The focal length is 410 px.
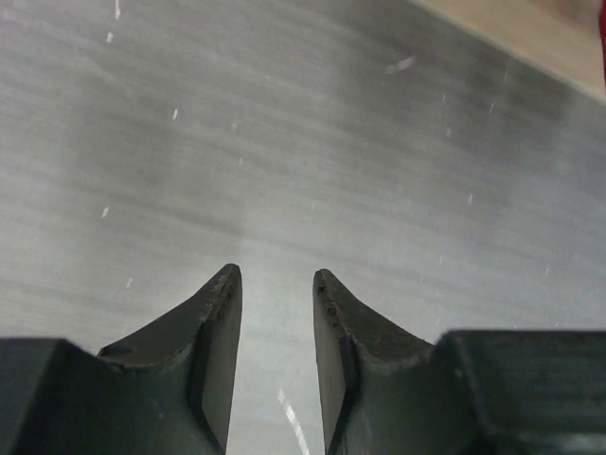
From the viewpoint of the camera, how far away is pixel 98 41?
230 millimetres

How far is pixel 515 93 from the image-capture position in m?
0.32

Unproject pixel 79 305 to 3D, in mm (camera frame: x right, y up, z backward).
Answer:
(-137, -48, -241)

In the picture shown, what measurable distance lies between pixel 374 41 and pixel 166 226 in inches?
7.37

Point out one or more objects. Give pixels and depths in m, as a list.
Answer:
- grey worktop [165,142]: 0.247 m

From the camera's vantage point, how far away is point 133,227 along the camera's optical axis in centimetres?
24.6

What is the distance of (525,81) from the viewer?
1.067 feet

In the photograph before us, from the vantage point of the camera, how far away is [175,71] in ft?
0.80

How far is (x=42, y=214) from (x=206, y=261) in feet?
0.33

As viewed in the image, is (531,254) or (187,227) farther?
(531,254)

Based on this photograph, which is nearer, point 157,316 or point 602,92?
point 157,316

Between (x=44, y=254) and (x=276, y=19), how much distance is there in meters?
0.20

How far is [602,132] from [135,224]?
38.0 cm

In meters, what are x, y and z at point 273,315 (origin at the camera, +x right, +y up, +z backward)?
(-0.021, -0.060, -0.280)

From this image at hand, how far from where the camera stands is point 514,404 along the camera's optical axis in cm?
3.2

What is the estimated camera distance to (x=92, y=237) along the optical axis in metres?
0.24

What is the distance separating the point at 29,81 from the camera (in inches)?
8.69

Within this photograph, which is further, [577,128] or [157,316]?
[577,128]
